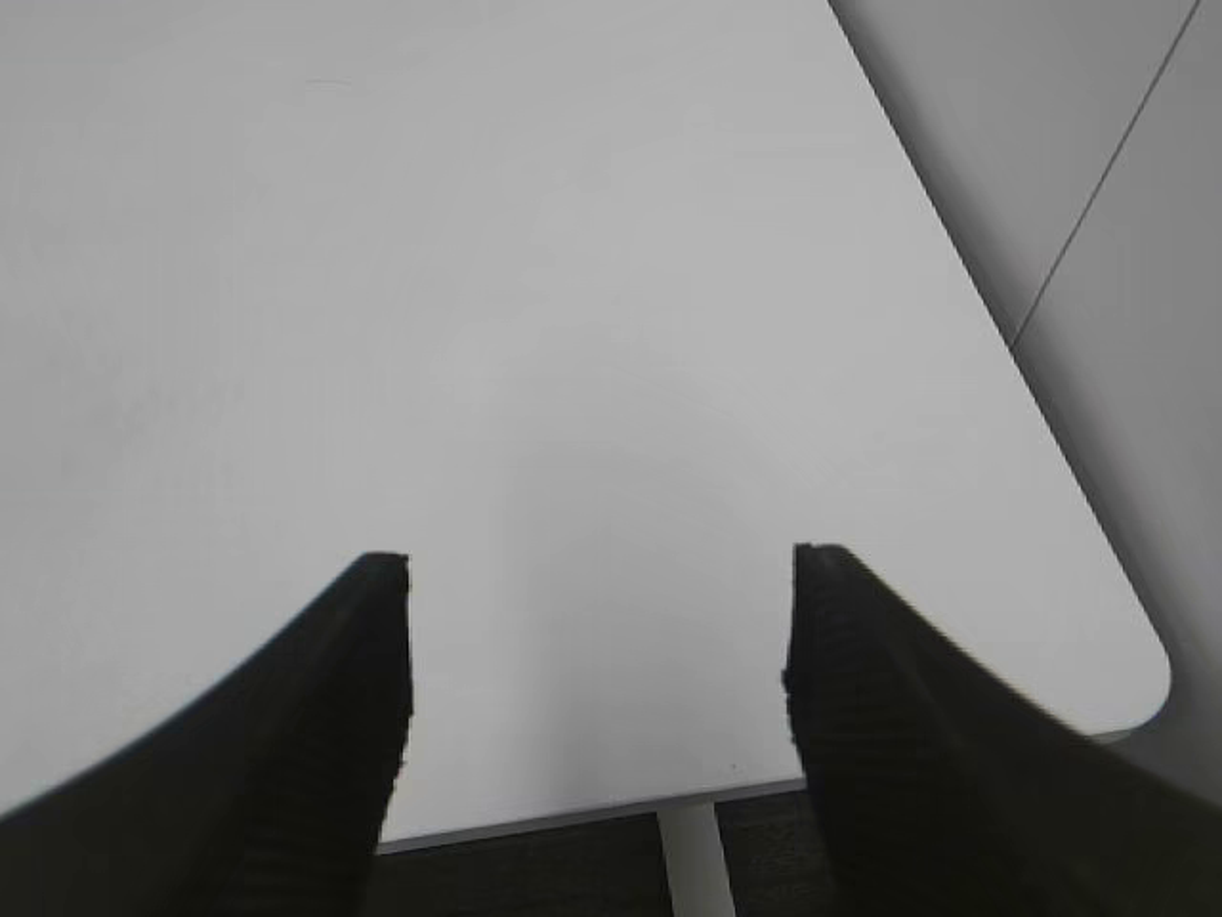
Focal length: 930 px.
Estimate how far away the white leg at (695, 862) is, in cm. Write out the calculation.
Real span ≈ 6.9 cm
Opposite edges: (667, 867), (722, 858)
Span in the image = √((722 − 667)² + (867 − 858)²) = 56 px
Depth = focal length × real span ÷ span in the image = 930 × 6.9 ÷ 56 = 114.6 cm
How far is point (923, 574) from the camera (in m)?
0.395
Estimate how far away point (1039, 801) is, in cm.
6.7
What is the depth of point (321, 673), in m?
0.088
